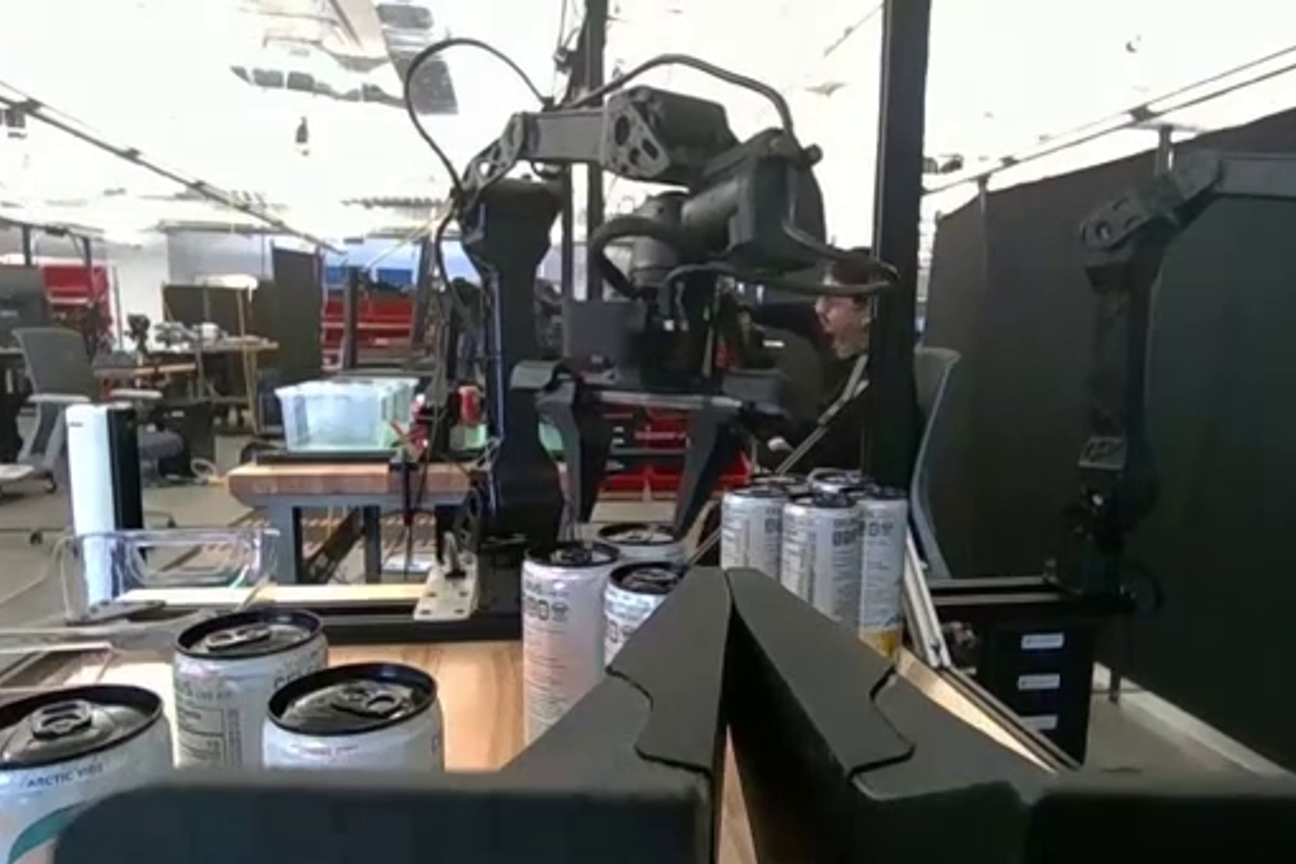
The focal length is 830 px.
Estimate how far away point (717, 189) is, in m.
0.471
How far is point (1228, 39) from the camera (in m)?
2.653
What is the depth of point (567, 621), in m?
0.443
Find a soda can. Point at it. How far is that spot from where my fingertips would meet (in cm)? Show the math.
Where the fingertips would meet: pixel (735, 608), depth ≈ 11.0 cm
Soda can: pixel (357, 715), depth ≈ 27.2 cm
Ahead = object depth - fingertip depth = 27.2 - 11.0 = 16.2 cm
Right of the fingertips ≈ -11.0 cm
Down from the fingertips ≈ 6.4 cm
Total distance = √(ahead² + right² + down²) = √(16.2² + (-11.0)² + 6.4²) = 20.6 cm
